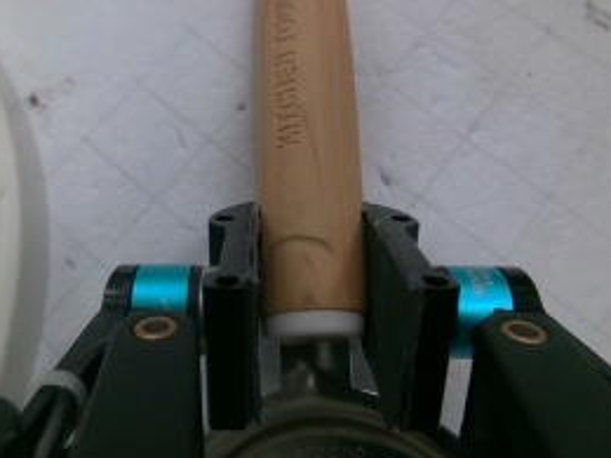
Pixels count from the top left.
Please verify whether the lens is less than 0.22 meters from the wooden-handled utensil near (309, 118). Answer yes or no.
Yes.
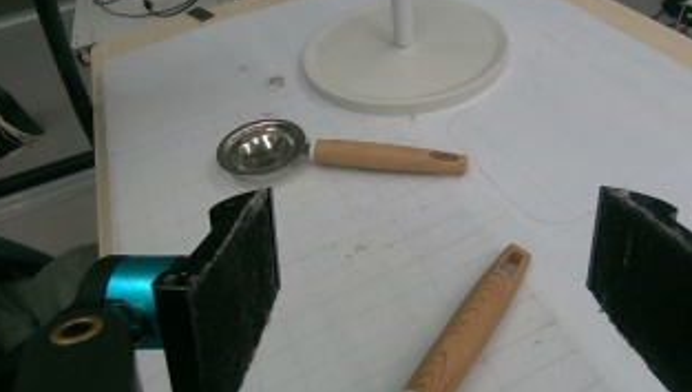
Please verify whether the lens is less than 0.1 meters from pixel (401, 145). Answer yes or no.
No.
